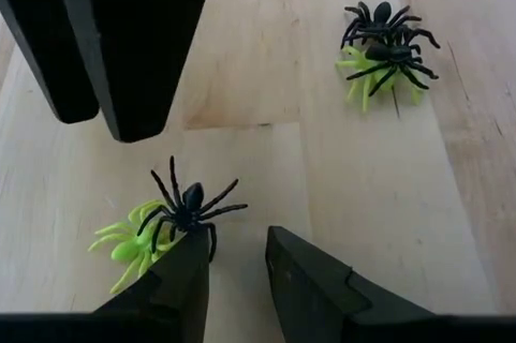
> Looking at the gripper, is the small yellow-green spider @ (132,253) off to its left or its right? Use a full sentence.
To reach the small yellow-green spider @ (132,253), the hand has to go left.
> Estimate the gripper-frame move that brings the fingertips to the black spider @ (380,27). Use mm. Use a full sentence.
The three-part move needed to put the fingertips on the black spider @ (380,27) is 55 mm right, 66 mm up and 46 mm forward.
> What distance separates the small yellow-green spider @ (132,253) from the camera in mm? Use a full sentence.
In camera coordinates, the small yellow-green spider @ (132,253) has a depth of 112 mm.
> vertical offset of the small yellow-green spider @ (132,253) from the tool axis in the gripper's frame in mm? Use a full sentence.
In the tool frame, the up-or-down offset from the tool line to the small yellow-green spider @ (132,253) is 5 mm down.
